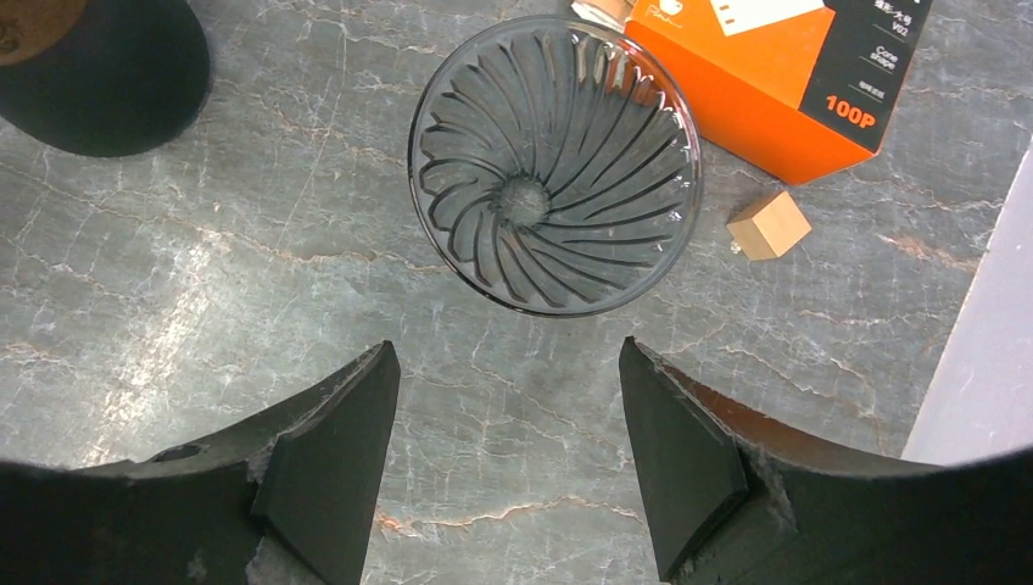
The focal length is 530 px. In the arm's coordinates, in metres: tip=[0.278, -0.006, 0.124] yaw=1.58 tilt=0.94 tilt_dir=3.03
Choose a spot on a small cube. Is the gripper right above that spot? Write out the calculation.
Small cube: pixel (768, 226)
Going straight down, the gripper lands at: (471, 337)
Error right in the image ≈ 0.148 m
Error up in the image ≈ 0.058 m
Image right, in the arm's axes = (cos(yaw), sin(yaw)) = (cos(1.58), sin(1.58)) = (-0.009, 1.000)
Image up, in the arm's axes = (-sin(yaw), cos(yaw)) = (-1.000, -0.009)
Move = error right × image right + error up × image up = 0.148 × (-0.009, 1.000) + 0.058 × (-1.000, -0.009) = (-0.059, 0.147) m
Target = tip + move = (0.278, -0.006) + (-0.059, 0.147) = (0.219, 0.141) m
Distance to move = √((-0.059)² + 0.147²) = 0.158 m
Lined up (within 0.02 m)? 0.158 ≥ 0.02, so no
